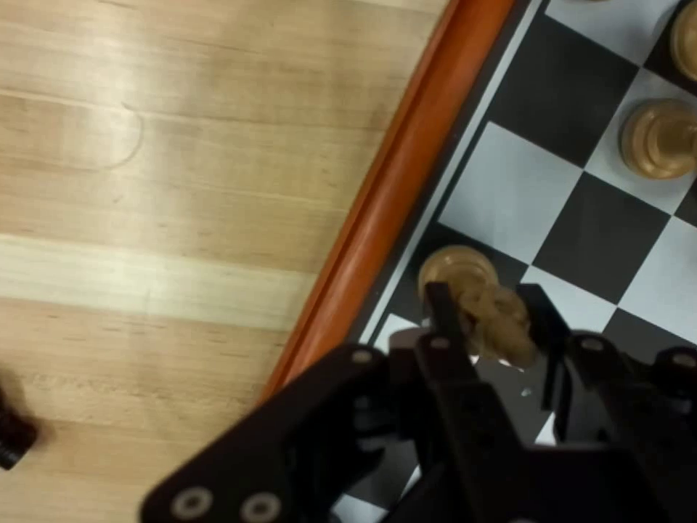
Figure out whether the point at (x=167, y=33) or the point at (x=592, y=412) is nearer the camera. point at (x=592, y=412)
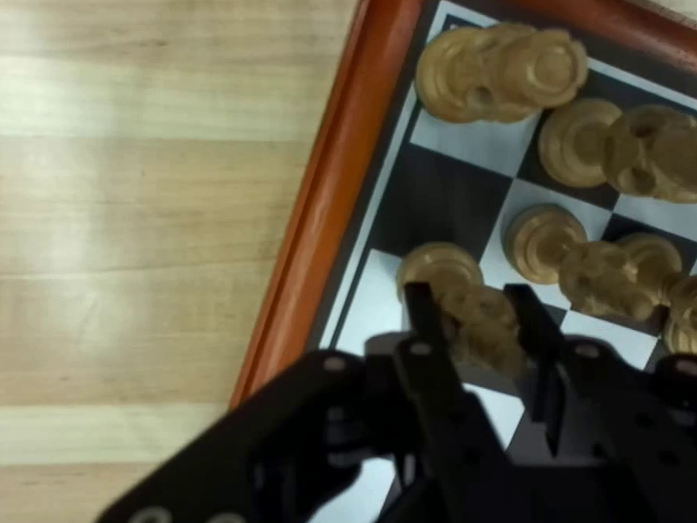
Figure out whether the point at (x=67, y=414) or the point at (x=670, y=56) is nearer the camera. point at (x=670, y=56)
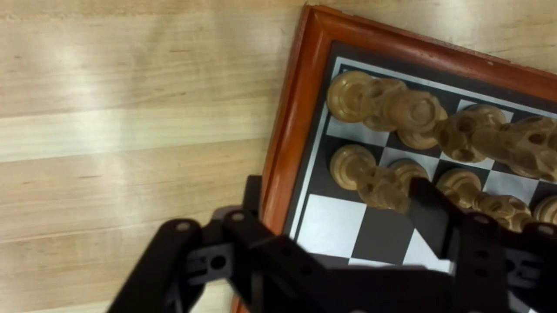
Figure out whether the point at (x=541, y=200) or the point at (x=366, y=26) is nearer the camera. point at (x=366, y=26)
